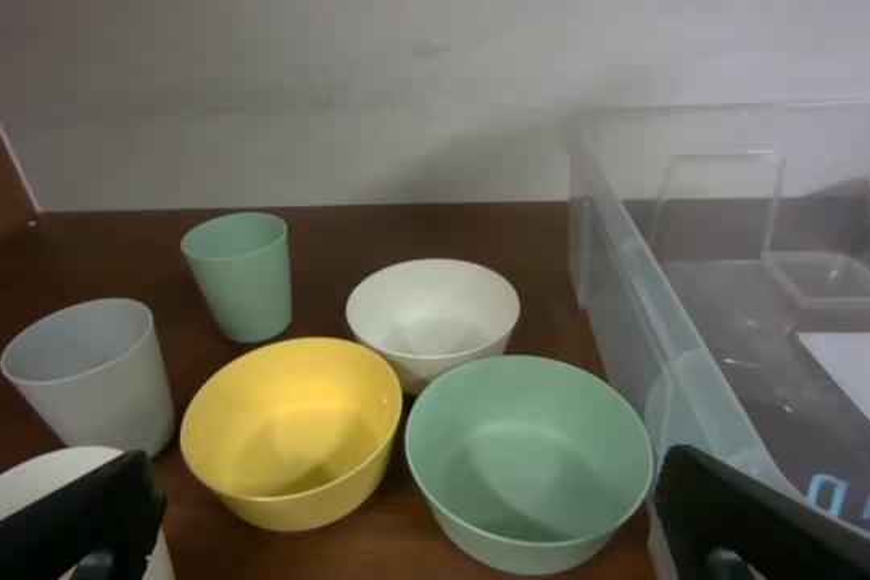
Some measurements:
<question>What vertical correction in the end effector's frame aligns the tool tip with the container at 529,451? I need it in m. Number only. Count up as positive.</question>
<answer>-0.147</answer>
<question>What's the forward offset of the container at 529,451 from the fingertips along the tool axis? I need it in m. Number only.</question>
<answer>0.163</answer>
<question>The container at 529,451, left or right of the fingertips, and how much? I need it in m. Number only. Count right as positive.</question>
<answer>+0.067</answer>
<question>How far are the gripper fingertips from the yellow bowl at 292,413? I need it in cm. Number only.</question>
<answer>23.4</answer>
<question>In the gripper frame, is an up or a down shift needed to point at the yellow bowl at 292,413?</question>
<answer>down</answer>
